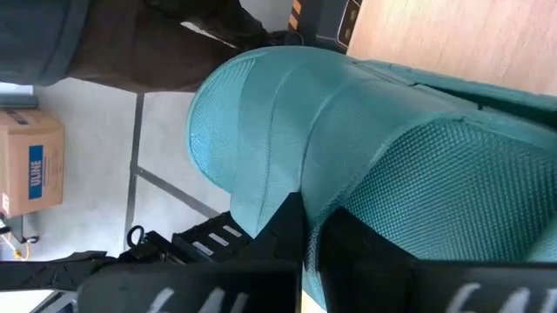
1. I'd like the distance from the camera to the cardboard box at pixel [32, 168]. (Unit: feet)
Estimated at 6.8 ft.
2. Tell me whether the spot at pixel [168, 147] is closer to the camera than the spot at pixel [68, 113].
Yes.
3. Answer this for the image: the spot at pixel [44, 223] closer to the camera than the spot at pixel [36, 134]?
No.
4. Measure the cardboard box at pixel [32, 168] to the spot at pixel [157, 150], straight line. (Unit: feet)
About 3.9 ft, straight-line.
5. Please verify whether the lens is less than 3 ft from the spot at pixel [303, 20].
No.
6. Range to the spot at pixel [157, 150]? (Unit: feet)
Close to 5.4 ft.
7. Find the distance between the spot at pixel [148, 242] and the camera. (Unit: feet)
Somewhere near 1.7 ft.
